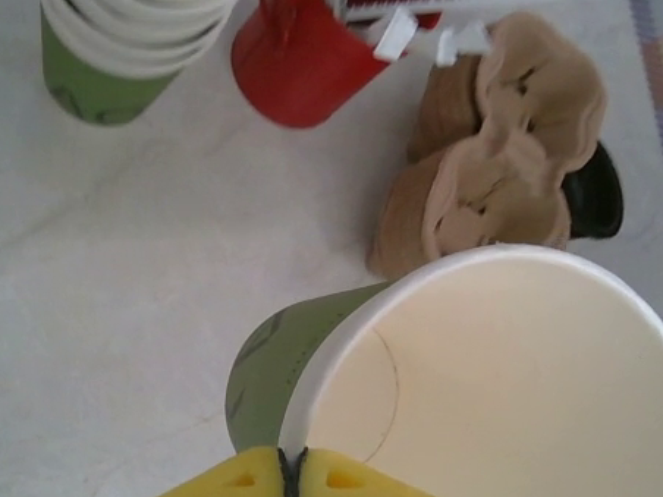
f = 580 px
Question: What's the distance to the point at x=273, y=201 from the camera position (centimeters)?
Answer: 40.5 centimeters, roughly.

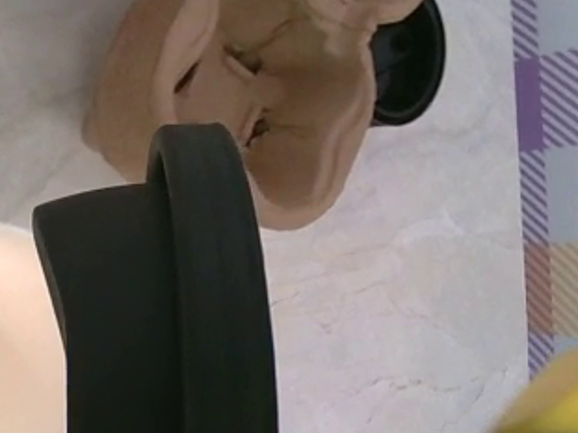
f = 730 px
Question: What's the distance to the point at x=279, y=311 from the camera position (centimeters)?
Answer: 45.3 centimeters, roughly.

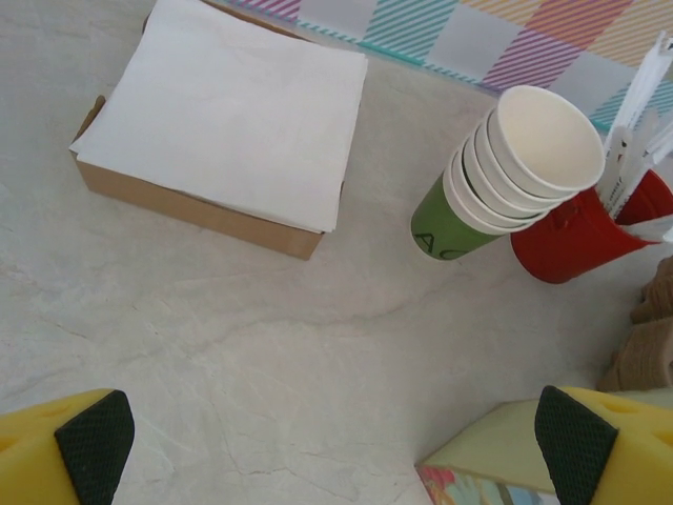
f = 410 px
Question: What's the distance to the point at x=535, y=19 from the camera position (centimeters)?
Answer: 48.3 centimeters, roughly.

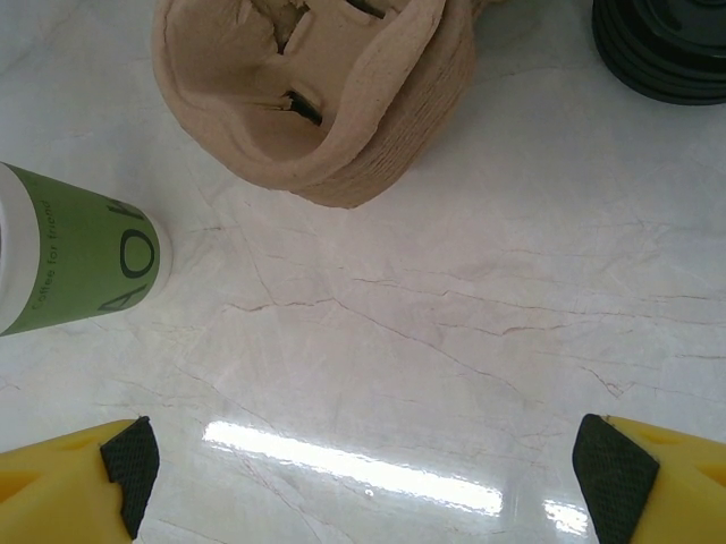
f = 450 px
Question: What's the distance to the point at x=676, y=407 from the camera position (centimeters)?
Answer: 20.0 centimeters, roughly.

